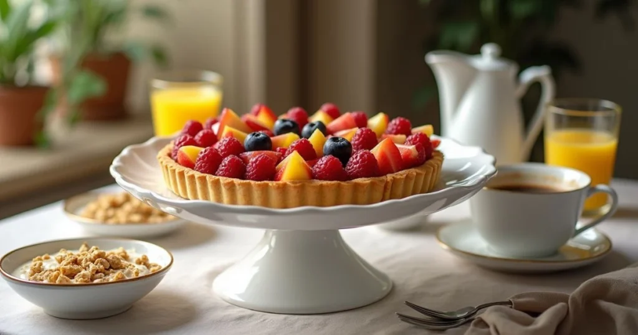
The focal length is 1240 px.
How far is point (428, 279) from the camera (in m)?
1.068
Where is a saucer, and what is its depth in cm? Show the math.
Position in the image: (493, 260)
Endpoints: (439, 243), (609, 253)
Span in pixels = √((609 - 439)² + (253 - 243)²) = 170 px
Actual span ≈ 15.1 cm
Distance = focal length · actual span / span in pixels = 1240 · 15.1 / 170 = 110.1 cm
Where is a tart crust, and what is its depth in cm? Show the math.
Position in the image: (298, 188)
Endpoints: (166, 185), (434, 187)
Span in pixels = √((434 - 166)² + (187 - 185)²) = 268 px
Actual span ≈ 21.4 cm
Distance = focal length · actual span / span in pixels = 1240 · 21.4 / 268 = 99.0 cm
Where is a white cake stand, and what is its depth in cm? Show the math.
Position in the image: (301, 233)
Endpoints: (126, 188), (480, 188)
Span in pixels = 480 - 126 = 354 px
Actual span ≈ 29.0 cm
Distance = focal length · actual span / span in pixels = 1240 · 29.0 / 354 = 101.6 cm
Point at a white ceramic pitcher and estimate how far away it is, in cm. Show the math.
Position in the image: (488, 101)
Endpoints: (433, 51), (534, 142)
Span in pixels = √((534 - 433)² + (142 - 51)²) = 136 px
Actual span ≈ 14.4 cm
Distance = focal length · actual span / span in pixels = 1240 · 14.4 / 136 = 131.3 cm
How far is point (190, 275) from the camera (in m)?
1.070
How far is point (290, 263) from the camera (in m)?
1.028
